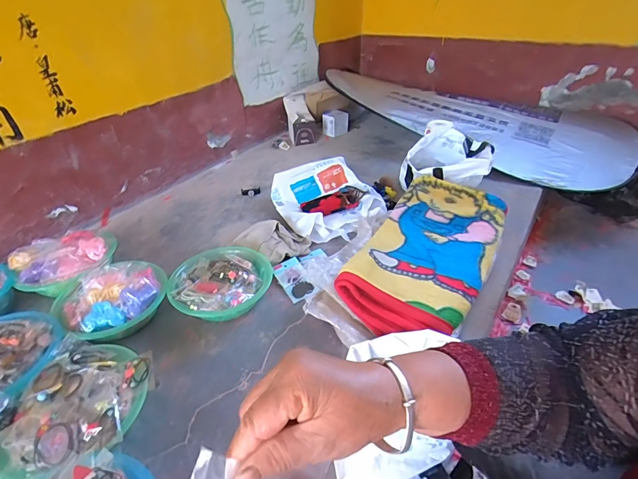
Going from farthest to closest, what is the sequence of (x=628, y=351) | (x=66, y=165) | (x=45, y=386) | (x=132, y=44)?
(x=132, y=44) → (x=66, y=165) → (x=45, y=386) → (x=628, y=351)

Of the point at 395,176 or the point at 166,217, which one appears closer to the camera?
the point at 166,217

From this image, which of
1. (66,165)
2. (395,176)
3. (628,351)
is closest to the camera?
(628,351)

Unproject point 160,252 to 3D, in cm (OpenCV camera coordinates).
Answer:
(-46.5, 3.9, 106.8)

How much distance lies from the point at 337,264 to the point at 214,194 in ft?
2.21

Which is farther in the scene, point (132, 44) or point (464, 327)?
point (132, 44)

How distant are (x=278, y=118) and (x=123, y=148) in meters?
0.81

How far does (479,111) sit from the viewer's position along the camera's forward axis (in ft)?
5.45

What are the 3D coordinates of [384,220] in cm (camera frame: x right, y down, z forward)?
(18.4, -5.4, 103.0)

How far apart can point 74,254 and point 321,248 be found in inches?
24.74

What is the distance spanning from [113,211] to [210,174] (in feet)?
1.36

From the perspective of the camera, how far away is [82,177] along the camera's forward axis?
1.14m

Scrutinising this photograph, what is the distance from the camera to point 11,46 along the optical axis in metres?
0.91

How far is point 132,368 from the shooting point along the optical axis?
662mm

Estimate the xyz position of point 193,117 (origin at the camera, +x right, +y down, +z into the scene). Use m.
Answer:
(-0.483, -0.470, 1.407)

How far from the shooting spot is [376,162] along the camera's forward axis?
1.54 m

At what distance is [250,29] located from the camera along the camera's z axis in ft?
5.00

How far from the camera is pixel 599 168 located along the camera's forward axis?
4.396 ft

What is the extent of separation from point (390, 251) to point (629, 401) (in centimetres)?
65.1

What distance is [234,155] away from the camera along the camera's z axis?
162.6 centimetres

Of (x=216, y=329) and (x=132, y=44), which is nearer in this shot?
(x=216, y=329)

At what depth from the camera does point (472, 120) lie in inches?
63.75

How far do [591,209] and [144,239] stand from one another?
1718mm
